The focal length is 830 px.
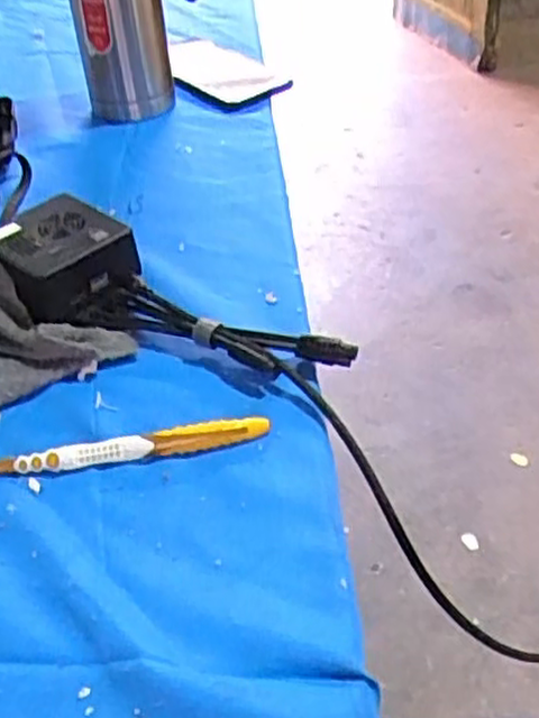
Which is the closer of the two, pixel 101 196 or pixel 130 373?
pixel 130 373

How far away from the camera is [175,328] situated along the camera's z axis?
1.624ft

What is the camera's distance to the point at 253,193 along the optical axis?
2.068ft

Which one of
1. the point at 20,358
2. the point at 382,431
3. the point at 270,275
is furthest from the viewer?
the point at 382,431

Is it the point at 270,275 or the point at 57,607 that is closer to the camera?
the point at 57,607

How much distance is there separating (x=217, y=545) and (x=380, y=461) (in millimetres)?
890

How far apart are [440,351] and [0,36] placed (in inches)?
33.35

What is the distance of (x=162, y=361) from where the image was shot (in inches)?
19.33

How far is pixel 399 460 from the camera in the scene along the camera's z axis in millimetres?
1241

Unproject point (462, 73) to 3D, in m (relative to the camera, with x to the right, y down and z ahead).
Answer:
(0.482, -0.716, 2.074)

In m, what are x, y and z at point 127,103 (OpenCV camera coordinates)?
(-0.127, -0.228, 0.734)

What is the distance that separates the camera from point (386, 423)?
1.29m

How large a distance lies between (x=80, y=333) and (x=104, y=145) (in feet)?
0.90

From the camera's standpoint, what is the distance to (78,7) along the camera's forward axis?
2.282 ft

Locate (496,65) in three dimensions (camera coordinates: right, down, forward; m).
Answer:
(0.561, -0.726, 2.045)

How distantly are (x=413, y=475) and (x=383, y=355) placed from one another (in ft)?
0.91

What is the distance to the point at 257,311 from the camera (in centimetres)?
52.2

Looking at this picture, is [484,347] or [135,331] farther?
[484,347]

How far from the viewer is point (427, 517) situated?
1.14 m

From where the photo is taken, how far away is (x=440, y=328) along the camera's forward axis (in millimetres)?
1467

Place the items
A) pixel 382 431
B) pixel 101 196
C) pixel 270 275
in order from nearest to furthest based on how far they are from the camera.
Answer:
pixel 270 275 → pixel 101 196 → pixel 382 431

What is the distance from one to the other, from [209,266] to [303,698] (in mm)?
317

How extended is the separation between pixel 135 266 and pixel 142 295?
24 mm
